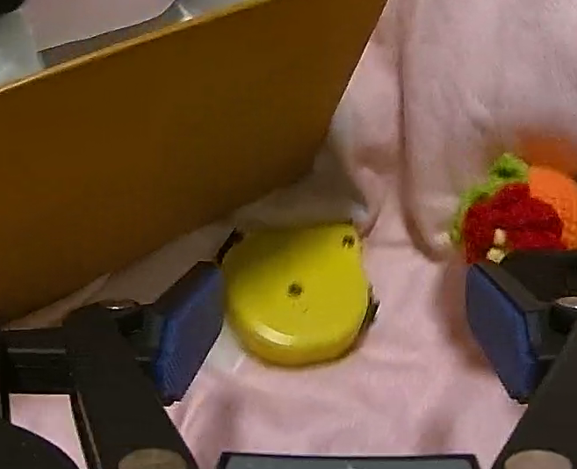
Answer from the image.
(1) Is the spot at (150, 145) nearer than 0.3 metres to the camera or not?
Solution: yep
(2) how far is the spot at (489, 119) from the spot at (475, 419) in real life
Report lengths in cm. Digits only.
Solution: 10.9
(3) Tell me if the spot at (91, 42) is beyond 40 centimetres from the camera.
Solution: nope
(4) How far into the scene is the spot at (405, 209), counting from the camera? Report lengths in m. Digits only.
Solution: 0.256
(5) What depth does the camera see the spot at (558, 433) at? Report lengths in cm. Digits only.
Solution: 6.9
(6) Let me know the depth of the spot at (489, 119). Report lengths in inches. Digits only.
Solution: 8.7
